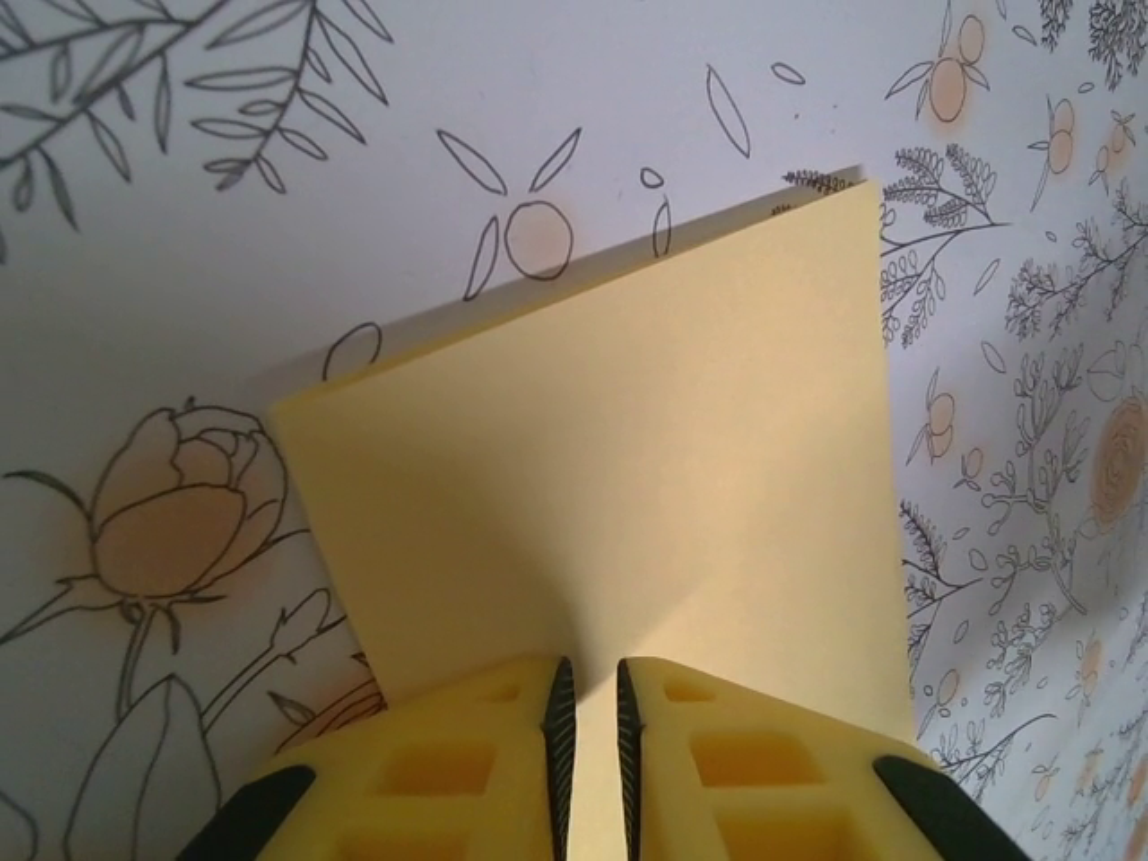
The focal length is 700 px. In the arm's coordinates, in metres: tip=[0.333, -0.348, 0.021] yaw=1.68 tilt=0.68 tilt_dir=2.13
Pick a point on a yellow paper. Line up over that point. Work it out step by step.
Yellow paper: at (643, 467)
Going straight down, the gripper lands at: (580, 678)
Error right in the image ≈ 0.010 m
Error up in the image ≈ 0.028 m
Image right, in the arm's axes = (cos(yaw), sin(yaw)) = (cos(1.68), sin(1.68)) = (-0.109, 0.994)
Image up, in the arm's axes = (-sin(yaw), cos(yaw)) = (-0.994, -0.109)
Move = error right × image right + error up × image up = 0.010 × (-0.109, 0.994) + 0.028 × (-0.994, -0.109) = (-0.029, 0.007) m
Target = tip + move = (0.333, -0.348) + (-0.029, 0.007) = (0.304, -0.341) m
Distance to move = √((-0.029)² + 0.007²) = 0.030 m
Lined up to begin with (within 0.02 m)? 0.030 ≥ 0.02, so no
